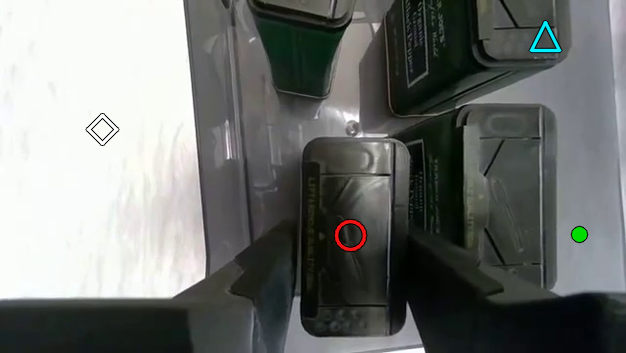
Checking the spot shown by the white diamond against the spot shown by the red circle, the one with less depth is the spot shown by the red circle.
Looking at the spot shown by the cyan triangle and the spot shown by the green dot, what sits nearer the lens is the spot shown by the cyan triangle.
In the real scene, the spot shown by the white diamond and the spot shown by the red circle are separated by 15.4 cm, point to point.
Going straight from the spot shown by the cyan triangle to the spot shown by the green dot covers 15.2 cm.
